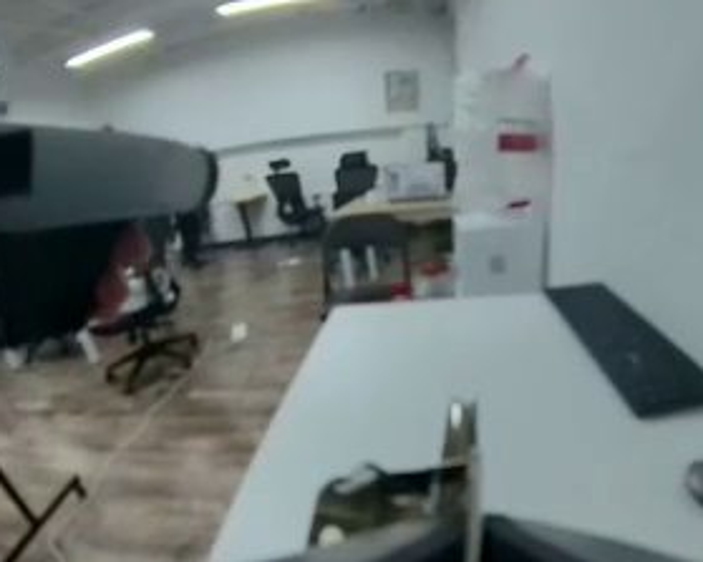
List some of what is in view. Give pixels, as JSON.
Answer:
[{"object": "clip", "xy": [462, 452]}]

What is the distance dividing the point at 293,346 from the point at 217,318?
41.34 inches

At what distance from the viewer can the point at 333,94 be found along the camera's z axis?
5.267 metres

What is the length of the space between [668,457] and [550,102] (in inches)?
43.08

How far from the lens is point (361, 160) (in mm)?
4394

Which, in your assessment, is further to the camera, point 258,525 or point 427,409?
point 427,409

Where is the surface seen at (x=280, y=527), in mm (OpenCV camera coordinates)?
(-83, 235, 335)

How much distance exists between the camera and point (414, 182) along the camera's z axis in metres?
2.812

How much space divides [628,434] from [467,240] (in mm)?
932

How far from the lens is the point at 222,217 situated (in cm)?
620.6

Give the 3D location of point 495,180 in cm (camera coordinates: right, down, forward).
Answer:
(45.8, -34.8, 117.8)

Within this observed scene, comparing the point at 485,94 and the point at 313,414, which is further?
the point at 485,94

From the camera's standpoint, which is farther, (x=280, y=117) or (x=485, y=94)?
(x=280, y=117)

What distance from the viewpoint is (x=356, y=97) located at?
5.224m

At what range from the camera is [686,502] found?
0.220 meters

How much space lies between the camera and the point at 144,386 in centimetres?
233.2

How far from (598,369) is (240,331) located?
2.749m

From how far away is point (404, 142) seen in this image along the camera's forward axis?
5351mm
